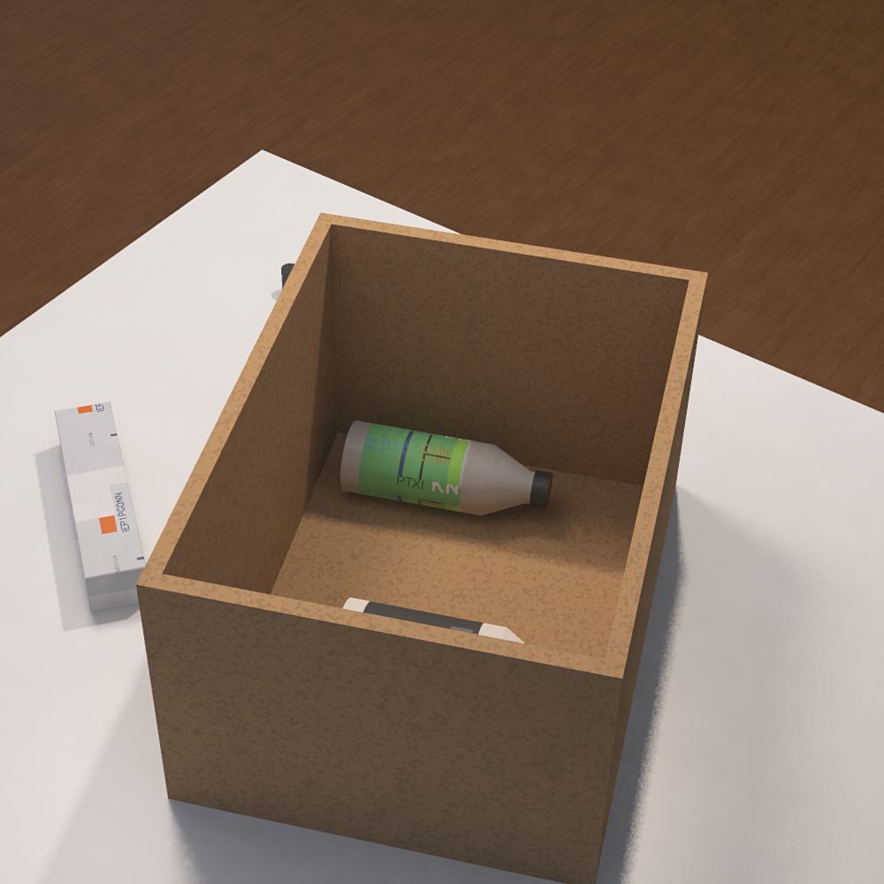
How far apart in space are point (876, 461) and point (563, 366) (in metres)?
0.297

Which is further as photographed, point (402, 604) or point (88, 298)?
point (88, 298)

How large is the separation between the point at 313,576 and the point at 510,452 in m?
0.205

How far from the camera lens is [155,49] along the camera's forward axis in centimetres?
349.7

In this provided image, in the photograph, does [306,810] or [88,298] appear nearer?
[306,810]

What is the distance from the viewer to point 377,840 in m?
1.200

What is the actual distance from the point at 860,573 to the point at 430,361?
38.0 centimetres

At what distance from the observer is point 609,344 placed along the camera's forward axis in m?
1.366

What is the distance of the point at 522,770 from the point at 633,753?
0.175m

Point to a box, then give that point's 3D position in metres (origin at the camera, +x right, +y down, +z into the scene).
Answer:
(101, 505), at (-0.267, 0.049, 1.382)

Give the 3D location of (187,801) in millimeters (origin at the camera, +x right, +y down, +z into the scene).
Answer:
(-176, 249, 1223)

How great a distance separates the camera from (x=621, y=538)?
55.65 inches

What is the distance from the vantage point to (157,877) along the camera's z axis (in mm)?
1180

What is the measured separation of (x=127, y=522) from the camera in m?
1.369

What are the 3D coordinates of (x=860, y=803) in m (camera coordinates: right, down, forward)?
(0.292, 0.253, 1.233)

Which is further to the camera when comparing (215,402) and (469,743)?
(215,402)

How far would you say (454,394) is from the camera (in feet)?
4.722

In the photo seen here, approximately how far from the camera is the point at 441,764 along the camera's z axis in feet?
3.693
